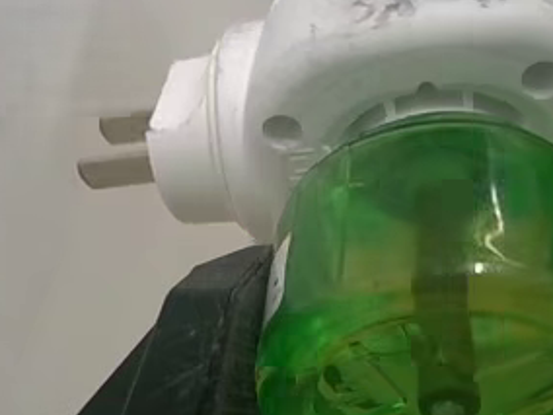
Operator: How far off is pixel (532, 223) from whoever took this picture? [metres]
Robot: 0.073
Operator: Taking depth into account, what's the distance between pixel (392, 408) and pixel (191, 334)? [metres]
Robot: 0.022
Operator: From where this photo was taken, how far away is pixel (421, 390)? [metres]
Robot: 0.077
